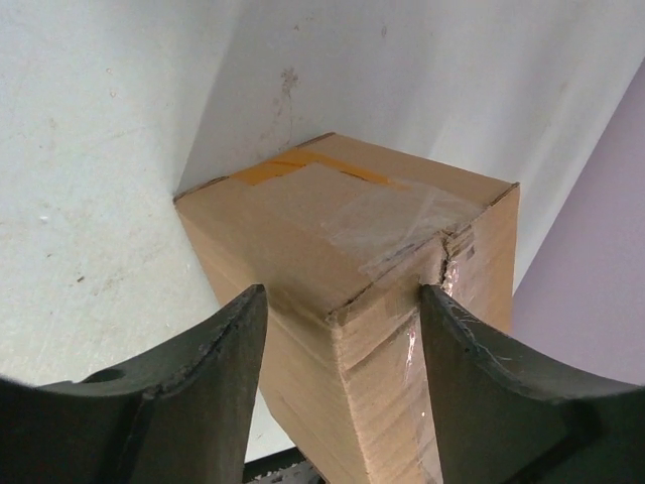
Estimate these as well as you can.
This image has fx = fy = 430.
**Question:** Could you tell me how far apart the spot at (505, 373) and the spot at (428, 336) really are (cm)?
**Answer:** Taking depth into account, the spot at (505, 373) and the spot at (428, 336) are 5.5 cm apart.

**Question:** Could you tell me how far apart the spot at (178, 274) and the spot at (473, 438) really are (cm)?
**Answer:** Taking depth into account, the spot at (178, 274) and the spot at (473, 438) are 17.5 cm apart.

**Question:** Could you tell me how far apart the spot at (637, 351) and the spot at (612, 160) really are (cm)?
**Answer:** Taking depth into account, the spot at (637, 351) and the spot at (612, 160) are 30.7 cm apart.

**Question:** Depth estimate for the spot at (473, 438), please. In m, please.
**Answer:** The depth of the spot at (473, 438) is 0.084 m.

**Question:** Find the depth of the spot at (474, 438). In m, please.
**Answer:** The camera sees the spot at (474, 438) at a depth of 0.084 m.

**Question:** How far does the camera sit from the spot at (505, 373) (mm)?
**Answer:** In camera coordinates, the spot at (505, 373) has a depth of 74 mm.

